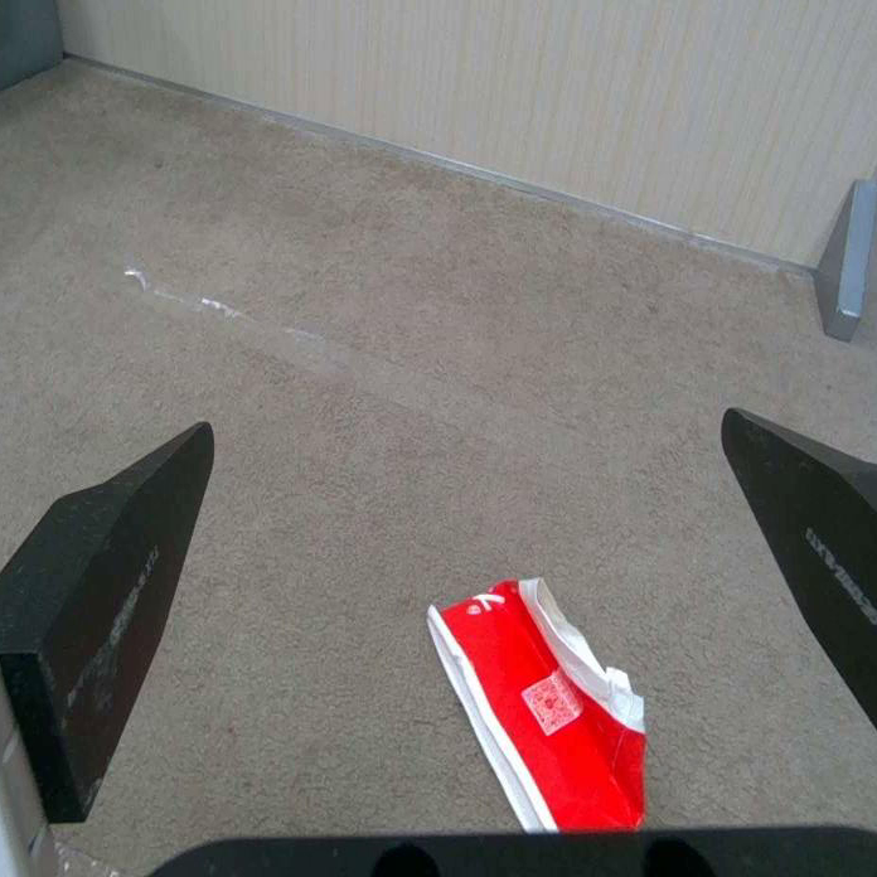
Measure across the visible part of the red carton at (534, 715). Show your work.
Physical span ≈ 9.8 cm
Edge pixels: (480, 742), (624, 673)
Span in pixels = √((624 − 480)² + (742 − 673)²) = 160 px
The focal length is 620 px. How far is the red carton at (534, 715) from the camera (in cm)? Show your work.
Depth = focal length × physical span ÷ span in pixels = 620 × 9.8 ÷ 160 = 38.0 cm
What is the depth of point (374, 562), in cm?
48.8
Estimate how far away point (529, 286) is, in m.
0.777
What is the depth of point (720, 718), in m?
0.441
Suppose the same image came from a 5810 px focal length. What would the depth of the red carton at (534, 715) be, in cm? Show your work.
Depth = focal length × physical span ÷ span in pixels = 5810 × 9.8 ÷ 160 = 355.9 cm
